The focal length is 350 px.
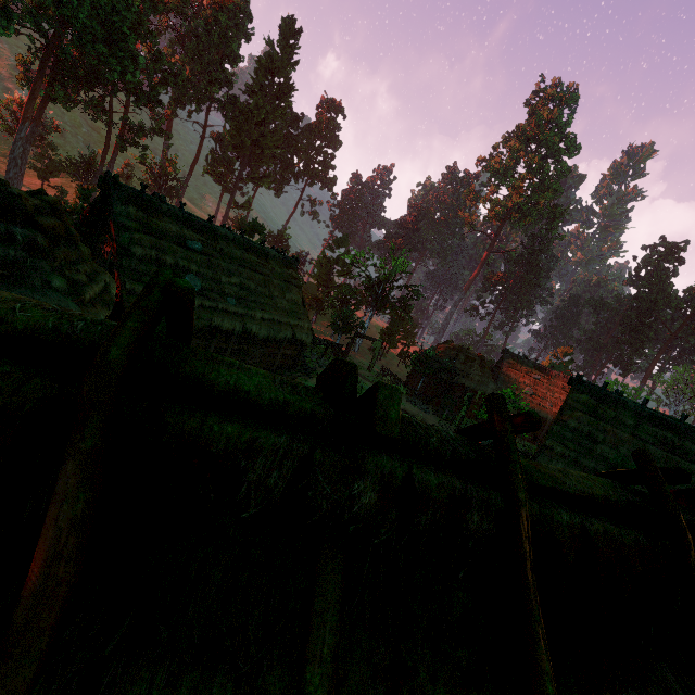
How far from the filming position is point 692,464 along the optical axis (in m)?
16.7

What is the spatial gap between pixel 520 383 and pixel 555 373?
458 cm

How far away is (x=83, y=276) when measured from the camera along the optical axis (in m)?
10.8

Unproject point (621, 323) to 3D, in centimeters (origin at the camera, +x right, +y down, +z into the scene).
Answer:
(4996, -445, 6331)

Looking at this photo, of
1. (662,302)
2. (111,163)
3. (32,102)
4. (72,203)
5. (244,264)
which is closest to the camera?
(244,264)

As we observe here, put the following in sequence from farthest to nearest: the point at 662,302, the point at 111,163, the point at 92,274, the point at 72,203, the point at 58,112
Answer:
the point at 662,302
the point at 58,112
the point at 111,163
the point at 72,203
the point at 92,274

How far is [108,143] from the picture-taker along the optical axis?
122ft

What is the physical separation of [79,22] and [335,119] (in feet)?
141

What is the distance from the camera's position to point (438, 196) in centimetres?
7419

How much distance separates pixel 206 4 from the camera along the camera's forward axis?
42844 millimetres

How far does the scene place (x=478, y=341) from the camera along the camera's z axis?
71.2 metres

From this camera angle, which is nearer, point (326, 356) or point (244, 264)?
point (244, 264)

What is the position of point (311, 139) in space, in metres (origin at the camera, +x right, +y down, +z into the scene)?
(-6.29, -35.96, 60.09)

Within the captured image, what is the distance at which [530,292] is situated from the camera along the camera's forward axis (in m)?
68.1

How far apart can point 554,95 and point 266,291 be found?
71.4 metres

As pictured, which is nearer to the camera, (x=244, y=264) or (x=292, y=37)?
(x=244, y=264)

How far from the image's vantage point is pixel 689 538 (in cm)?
261

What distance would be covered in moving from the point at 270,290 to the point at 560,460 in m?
18.7

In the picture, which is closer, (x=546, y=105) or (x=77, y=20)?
(x=77, y=20)

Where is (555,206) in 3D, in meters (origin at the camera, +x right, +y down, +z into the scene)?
(35.64, -24.10, 59.56)

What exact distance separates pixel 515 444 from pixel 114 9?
145 feet

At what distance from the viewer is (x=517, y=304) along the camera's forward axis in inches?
2704

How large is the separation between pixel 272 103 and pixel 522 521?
67.0m
